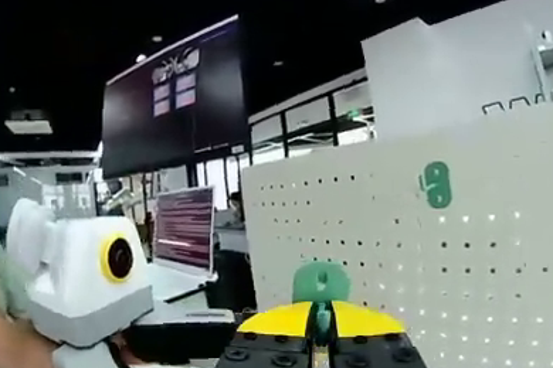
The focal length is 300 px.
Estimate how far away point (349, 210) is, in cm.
34.8
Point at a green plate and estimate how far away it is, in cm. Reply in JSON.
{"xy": [436, 186], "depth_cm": 27.4}
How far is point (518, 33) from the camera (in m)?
2.044
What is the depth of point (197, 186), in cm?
86.2
